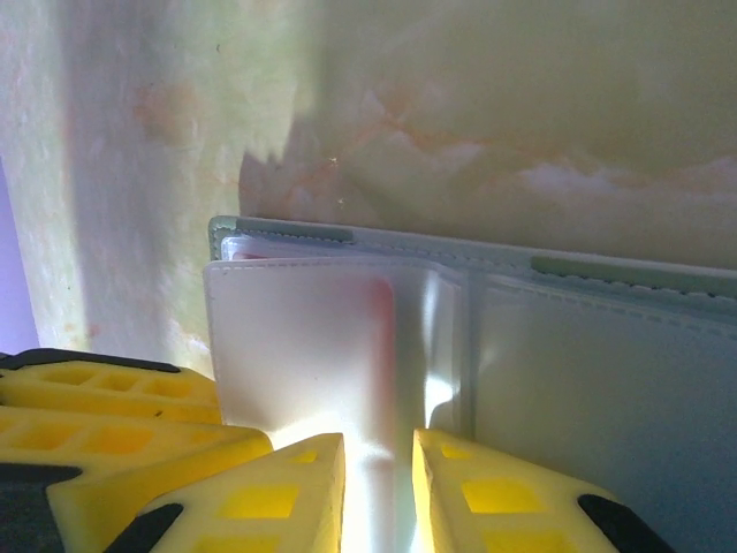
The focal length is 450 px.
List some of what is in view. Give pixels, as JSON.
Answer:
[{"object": "clear sleeve leaf", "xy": [311, 334]}]

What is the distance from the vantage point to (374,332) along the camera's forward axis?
0.096 m

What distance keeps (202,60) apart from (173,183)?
0.160ft

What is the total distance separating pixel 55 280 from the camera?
35.0 cm

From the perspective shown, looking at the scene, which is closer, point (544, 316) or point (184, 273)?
point (544, 316)

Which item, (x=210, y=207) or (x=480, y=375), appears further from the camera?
(x=210, y=207)

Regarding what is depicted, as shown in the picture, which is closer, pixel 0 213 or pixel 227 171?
pixel 227 171

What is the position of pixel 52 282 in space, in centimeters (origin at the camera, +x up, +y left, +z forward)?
(-0.5, 25.9, 36.0)

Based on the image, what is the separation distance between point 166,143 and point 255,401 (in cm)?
10.7

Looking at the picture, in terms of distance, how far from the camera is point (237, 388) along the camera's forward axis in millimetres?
115

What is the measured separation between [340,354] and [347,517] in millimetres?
45

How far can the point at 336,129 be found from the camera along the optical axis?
0.335 feet

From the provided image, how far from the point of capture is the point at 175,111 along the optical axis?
156 millimetres

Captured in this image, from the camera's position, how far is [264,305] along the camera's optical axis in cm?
10.9

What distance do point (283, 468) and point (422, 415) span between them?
1.29 inches

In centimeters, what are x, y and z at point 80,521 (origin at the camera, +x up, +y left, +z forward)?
(-3.6, 4.3, 6.6)

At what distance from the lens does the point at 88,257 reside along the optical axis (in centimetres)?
27.0

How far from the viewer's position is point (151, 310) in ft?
0.685
